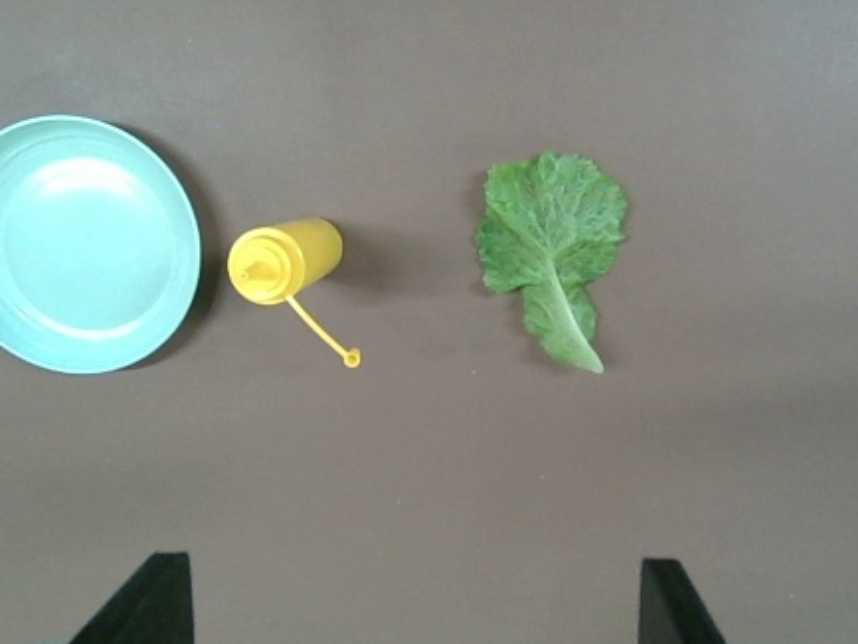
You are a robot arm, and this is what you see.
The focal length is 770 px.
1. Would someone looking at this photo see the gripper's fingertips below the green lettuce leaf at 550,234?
yes
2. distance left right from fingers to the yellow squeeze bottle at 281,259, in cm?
10.1 centimeters to the left
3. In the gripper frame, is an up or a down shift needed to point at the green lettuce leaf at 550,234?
up
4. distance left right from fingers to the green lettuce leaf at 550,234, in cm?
7.4 centimeters to the right
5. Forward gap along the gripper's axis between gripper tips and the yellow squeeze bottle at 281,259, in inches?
11.9 inches
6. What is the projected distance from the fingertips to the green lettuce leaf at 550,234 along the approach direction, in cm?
42.9 centimeters
